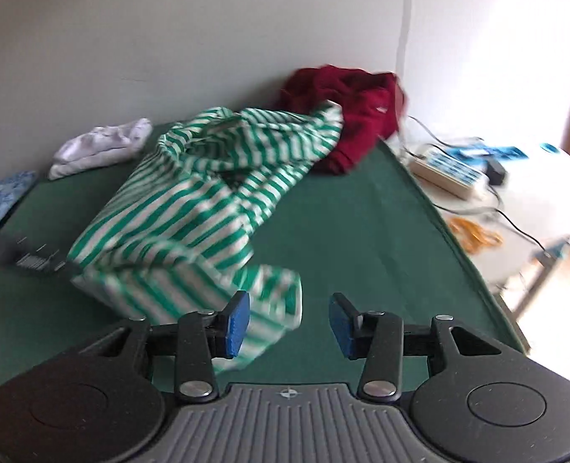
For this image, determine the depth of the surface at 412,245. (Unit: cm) approx. 30.6 cm
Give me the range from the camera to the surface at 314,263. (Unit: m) approx. 0.305 m
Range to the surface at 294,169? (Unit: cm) approx. 38.3 cm
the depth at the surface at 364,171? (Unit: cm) approx. 42.5 cm
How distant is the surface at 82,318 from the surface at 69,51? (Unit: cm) approx. 65.6 cm
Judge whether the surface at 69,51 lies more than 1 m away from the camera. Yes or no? no
